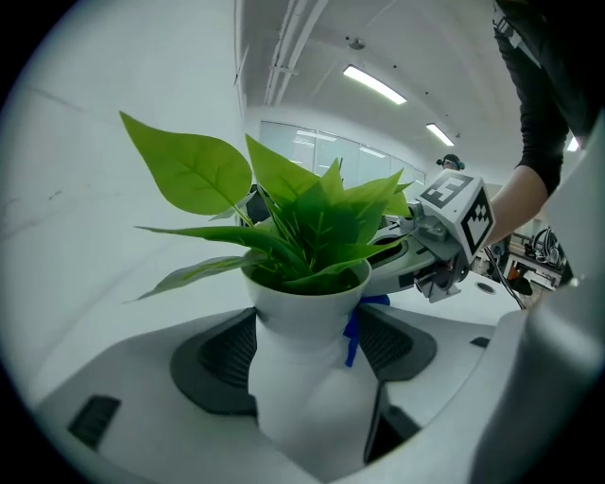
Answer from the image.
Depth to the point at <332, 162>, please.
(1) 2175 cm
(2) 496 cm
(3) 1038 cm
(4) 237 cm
4

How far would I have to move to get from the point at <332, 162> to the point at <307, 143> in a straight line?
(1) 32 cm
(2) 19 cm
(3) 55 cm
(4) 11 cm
3

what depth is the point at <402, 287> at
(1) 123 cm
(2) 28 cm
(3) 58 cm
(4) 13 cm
4

